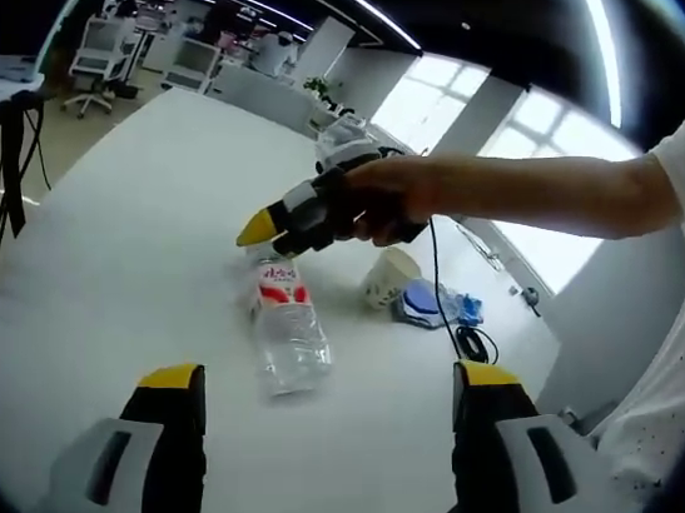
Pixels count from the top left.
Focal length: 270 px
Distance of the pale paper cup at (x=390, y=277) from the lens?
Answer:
Its depth is about 0.354 m.
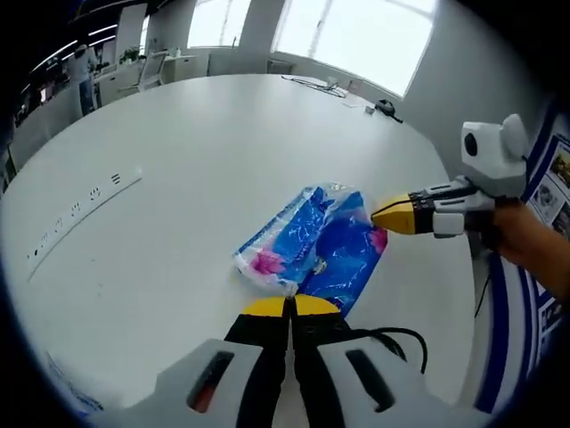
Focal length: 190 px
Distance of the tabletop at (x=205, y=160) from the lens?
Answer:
Its depth is about 0.249 m.
